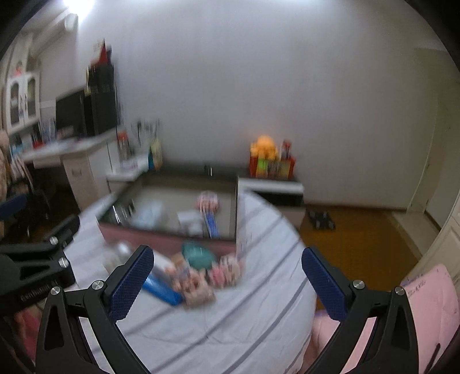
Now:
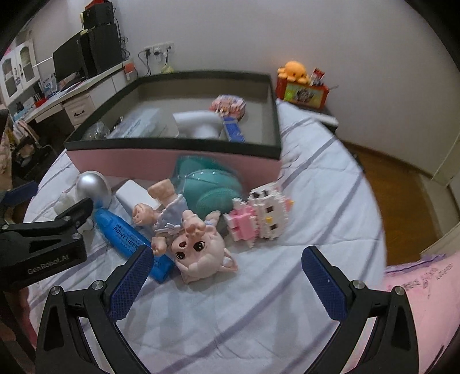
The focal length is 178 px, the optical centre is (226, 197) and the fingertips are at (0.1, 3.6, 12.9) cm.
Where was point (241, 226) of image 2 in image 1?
[216, 277]
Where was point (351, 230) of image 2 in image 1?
[283, 278]
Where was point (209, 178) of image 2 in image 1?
[199, 253]
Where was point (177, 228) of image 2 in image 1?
[186, 276]
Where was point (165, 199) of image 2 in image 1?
[180, 264]
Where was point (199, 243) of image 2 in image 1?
[196, 283]
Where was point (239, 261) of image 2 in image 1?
[216, 295]
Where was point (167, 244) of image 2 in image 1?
[180, 285]
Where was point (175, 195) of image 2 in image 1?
[184, 262]
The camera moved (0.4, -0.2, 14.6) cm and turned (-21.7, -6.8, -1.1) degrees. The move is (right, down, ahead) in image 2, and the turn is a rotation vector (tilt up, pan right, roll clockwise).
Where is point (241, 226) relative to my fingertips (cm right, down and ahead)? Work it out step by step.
In image 1: (216, 277)
Lens distortion: too large to triangulate
Depth by eye: about 13.2 cm
Right of the camera = (x - centre x) * depth / focal length = (241 - 226) * 13.2 / 178 = 1.1 cm
Down from the camera = (y - centre y) * depth / focal length = (226 - 197) * 13.2 / 178 = 2.2 cm
Offset = (right, down, depth) - fingertips = (1.1, 2.2, 13.2) - (0.1, 3.6, 12.9) = (1.0, -1.4, 0.3) cm
Is that point where the fingertips would close? maybe
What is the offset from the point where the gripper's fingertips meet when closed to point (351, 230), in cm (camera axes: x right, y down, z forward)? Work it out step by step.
In image 1: (283, 278)
Lens distortion: too large to triangulate
Depth by eye: about 14.8 cm
Right of the camera: about 13.0 cm
Down from the camera: about 3.5 cm
Offset = (right, down, depth) - fingertips = (13.0, 3.5, 14.8) - (0.1, 3.6, 12.9) = (12.9, -0.1, 1.9) cm
Is that point where the fingertips would close? no
